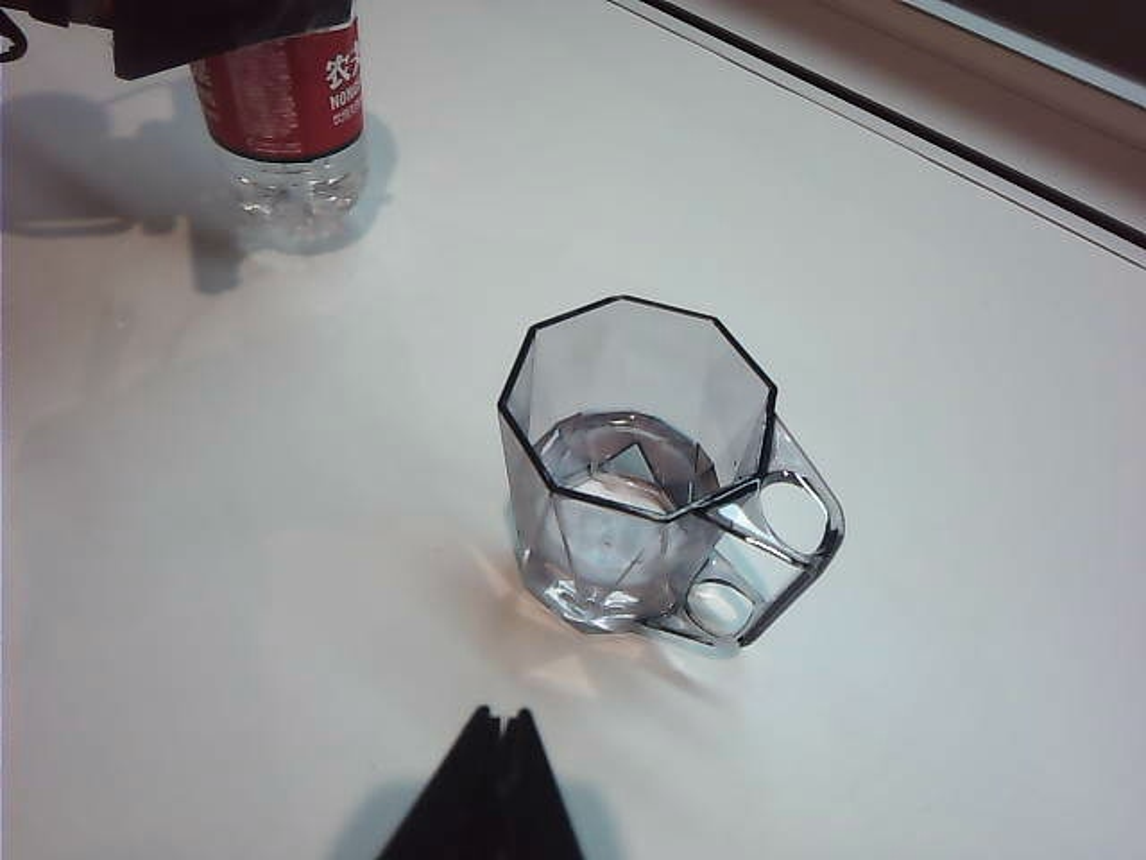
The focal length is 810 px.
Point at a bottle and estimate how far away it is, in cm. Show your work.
Pixel: (280, 99)
Edge pixels: (222, 159), (362, 122)
Span in the image = √((362 − 222)² + (159 − 122)²) = 145 px
Physical span ≈ 5.8 cm
Depth = focal length × physical span ÷ span in the image = 810 × 5.8 ÷ 145 = 32.4 cm
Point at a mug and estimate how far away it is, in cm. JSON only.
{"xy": [647, 439], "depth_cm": 29.9}
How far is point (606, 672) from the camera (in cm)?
28.5
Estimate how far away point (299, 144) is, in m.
0.321
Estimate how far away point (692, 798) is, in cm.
26.4
